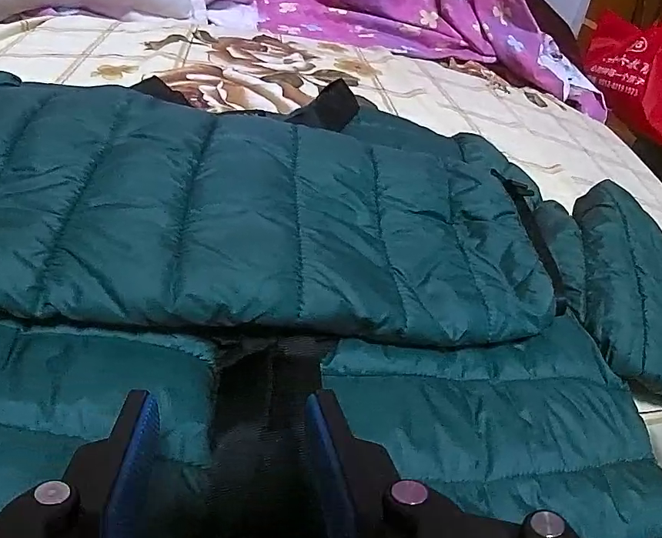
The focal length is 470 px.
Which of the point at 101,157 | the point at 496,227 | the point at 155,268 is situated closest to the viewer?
the point at 155,268

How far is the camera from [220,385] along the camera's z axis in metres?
0.17

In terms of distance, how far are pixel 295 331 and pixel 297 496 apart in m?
0.07

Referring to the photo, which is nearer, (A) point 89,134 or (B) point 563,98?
(A) point 89,134

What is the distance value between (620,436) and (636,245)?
140mm

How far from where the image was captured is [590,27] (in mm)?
1052

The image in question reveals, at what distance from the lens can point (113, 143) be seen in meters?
0.21

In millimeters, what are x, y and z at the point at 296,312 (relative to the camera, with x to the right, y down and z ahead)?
(-13, 16, 180)

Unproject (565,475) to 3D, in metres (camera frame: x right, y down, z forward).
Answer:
(0.108, 0.087, 0.177)

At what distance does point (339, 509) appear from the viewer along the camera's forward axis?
0.08 m

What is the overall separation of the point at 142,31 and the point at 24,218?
0.42m

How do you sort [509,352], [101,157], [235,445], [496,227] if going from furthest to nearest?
[496,227] → [509,352] → [101,157] → [235,445]

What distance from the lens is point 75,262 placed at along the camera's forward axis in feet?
0.53

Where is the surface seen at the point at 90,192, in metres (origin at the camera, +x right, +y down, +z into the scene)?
(-0.103, -0.035, 0.186)

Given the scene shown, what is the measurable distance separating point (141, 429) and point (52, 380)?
0.248 feet

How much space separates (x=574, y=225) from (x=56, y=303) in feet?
1.00

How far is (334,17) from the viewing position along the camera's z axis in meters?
0.78

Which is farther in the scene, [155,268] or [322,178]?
[322,178]

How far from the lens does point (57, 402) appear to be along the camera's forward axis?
0.14 metres

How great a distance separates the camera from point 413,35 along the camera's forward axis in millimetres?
798

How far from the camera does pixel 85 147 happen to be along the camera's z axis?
0.669 feet

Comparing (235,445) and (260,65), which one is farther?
(260,65)

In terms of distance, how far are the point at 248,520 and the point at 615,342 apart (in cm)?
22.1
